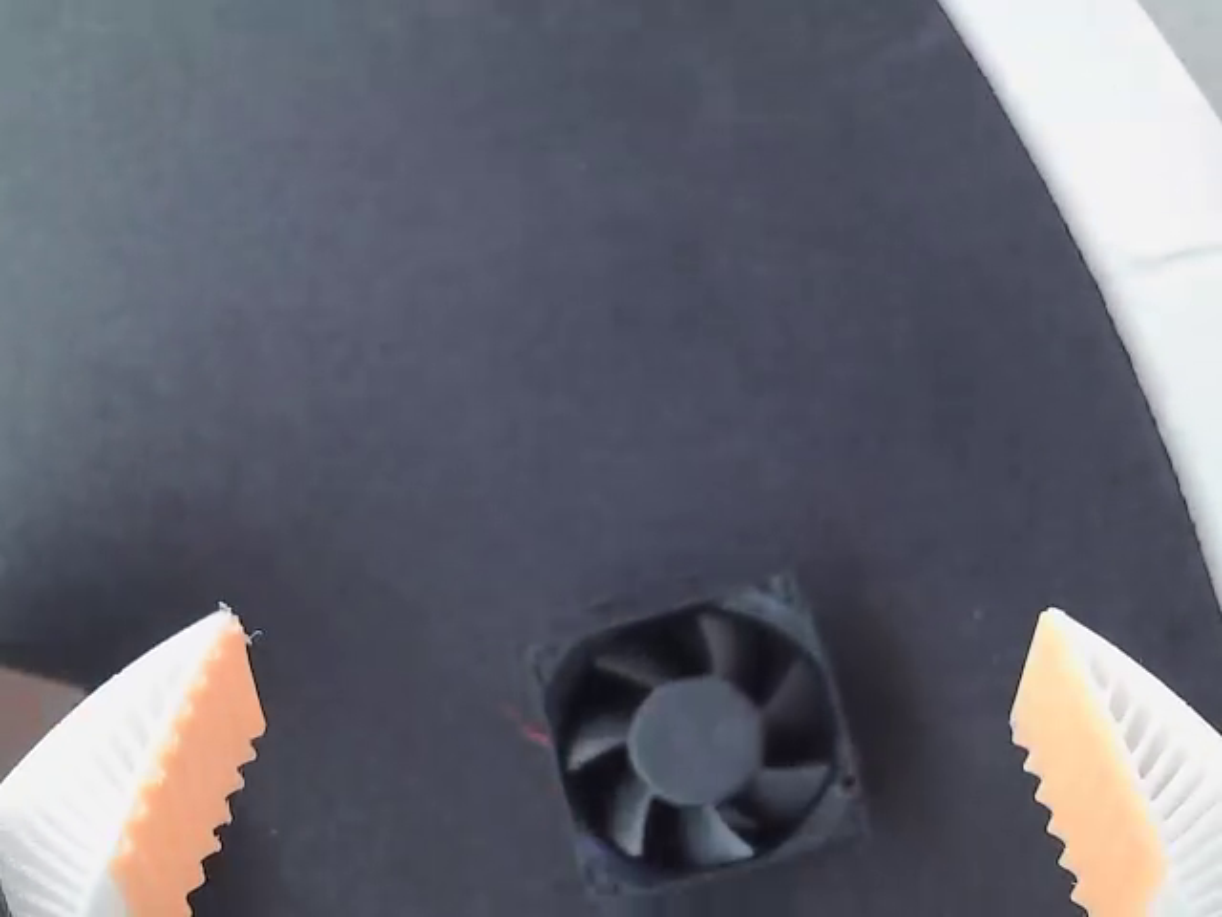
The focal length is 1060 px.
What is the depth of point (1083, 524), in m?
0.36
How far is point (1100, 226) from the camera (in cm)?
41.1
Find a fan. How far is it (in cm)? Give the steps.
Position in the image: (697, 736)
Edge pixels: (564, 780), (831, 699)
Apparent size = √((831 − 564)² + (780 − 699)²) = 279 px
True size ≈ 9.0 cm
Depth = focal length × true size / apparent size = 1060 × 9.0 / 279 = 34.2 cm
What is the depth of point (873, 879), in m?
0.33
